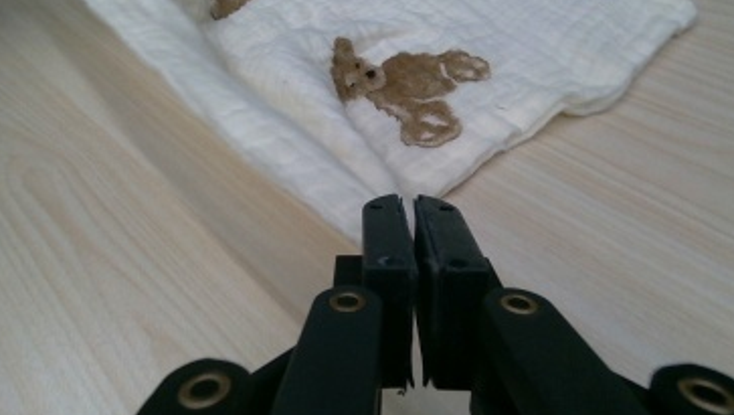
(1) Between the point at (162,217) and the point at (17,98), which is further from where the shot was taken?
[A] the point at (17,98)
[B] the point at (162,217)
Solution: A
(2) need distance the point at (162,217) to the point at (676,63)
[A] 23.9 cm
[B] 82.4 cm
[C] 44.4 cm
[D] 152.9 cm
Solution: A
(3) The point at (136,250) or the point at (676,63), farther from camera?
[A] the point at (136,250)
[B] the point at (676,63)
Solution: B
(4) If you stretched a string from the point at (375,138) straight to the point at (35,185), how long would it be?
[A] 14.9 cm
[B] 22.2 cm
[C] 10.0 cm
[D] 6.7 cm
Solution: A
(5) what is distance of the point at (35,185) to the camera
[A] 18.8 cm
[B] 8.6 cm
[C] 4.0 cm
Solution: A
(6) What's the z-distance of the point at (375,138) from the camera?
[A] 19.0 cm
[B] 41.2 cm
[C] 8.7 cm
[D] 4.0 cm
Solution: A
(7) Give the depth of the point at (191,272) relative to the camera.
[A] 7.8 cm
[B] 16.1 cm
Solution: B
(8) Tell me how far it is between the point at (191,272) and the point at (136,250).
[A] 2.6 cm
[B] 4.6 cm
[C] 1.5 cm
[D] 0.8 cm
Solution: A
